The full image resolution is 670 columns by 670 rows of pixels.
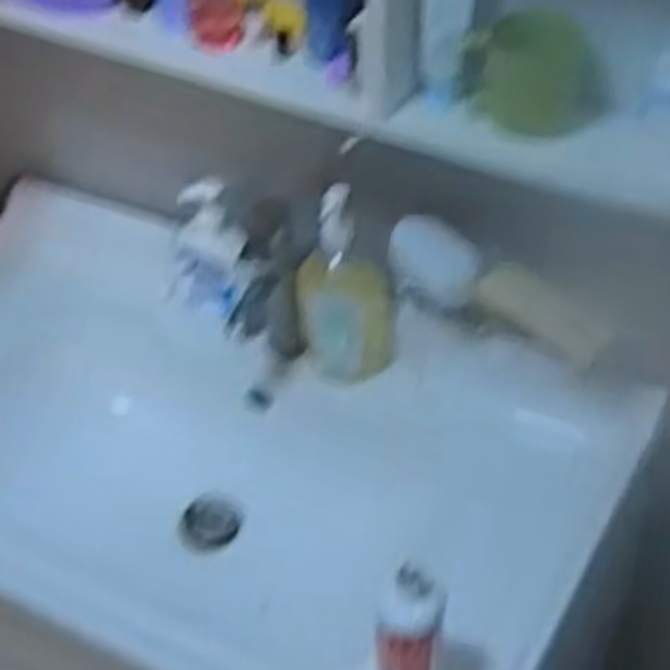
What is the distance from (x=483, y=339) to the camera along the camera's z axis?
1.27 m

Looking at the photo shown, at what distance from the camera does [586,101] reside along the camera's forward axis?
1.03 metres

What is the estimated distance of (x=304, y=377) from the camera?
4.488 ft

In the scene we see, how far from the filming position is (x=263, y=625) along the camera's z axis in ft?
4.50

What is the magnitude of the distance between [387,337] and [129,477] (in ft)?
1.13

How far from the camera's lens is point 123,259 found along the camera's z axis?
1412 mm

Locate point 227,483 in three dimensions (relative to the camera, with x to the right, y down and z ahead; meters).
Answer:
(-0.125, 0.174, 1.384)

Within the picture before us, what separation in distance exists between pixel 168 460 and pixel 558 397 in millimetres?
455

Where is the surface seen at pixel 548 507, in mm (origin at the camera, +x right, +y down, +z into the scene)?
(228, 185, 1276)

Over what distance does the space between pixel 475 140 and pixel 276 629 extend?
62.5 cm

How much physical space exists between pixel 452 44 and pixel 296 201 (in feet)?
1.06

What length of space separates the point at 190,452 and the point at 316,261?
28.2 cm

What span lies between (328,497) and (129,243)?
0.38 m

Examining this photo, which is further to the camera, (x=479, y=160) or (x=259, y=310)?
(x=259, y=310)

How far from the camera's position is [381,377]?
133.9cm

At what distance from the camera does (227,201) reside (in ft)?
4.36

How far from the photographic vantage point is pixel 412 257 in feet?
4.01

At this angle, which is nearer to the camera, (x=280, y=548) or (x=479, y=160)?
(x=479, y=160)

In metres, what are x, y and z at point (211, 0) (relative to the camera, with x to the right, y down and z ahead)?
(-0.117, -0.315, 1.139)

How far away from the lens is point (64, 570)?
1.38 m

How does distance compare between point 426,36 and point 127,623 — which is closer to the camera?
point 426,36
